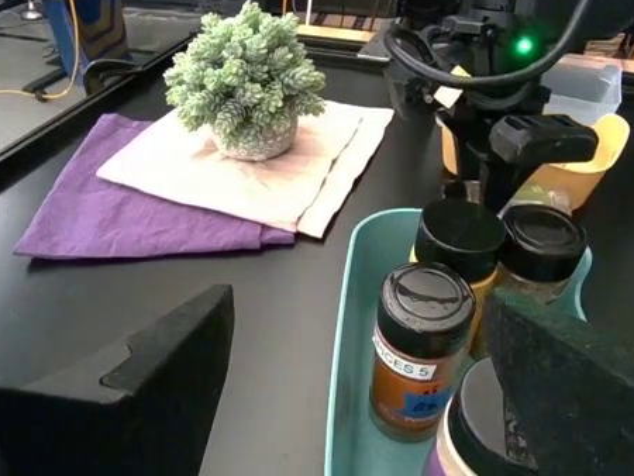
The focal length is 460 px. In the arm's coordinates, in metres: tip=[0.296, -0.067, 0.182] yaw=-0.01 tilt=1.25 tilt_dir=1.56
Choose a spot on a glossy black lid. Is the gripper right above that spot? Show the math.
Glossy black lid: at (424, 313)
Going straight down, the gripper lands: below the image
Offset right in the image ≈ 0.045 m
Offset up in the image ≈ 0.064 m
Image right, in the arm's axes = (cos(yaw), sin(yaw)) = (cos(-0.01), sin(-0.01)) = (1.000, -0.010)
Image up, in the arm's axes = (-sin(yaw), cos(yaw)) = (0.010, 1.000)
Move = offset right × image right + offset up × image up = 0.045 × (1.000, -0.010) + 0.064 × (0.010, 1.000) = (0.046, 0.064) m
New position = tip + move = (0.296, -0.067) + (0.046, 0.064) = (0.342, -0.003) m
Distance to move = √(0.046² + 0.064²) = 0.079 m
Lined up (within 0.02 m)? 0.079 ≥ 0.02, so no
